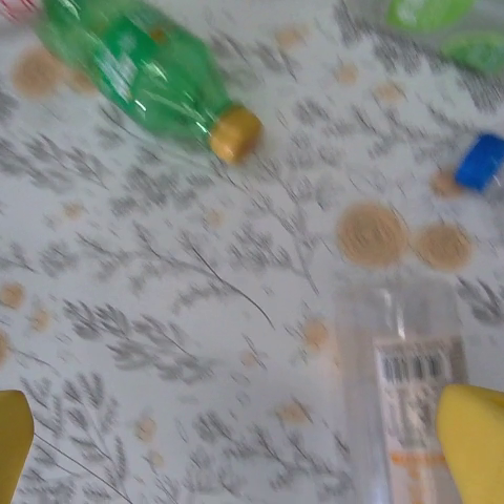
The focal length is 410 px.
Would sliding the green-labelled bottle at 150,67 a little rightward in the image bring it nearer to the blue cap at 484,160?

yes

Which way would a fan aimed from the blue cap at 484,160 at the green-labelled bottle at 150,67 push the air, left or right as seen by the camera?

left

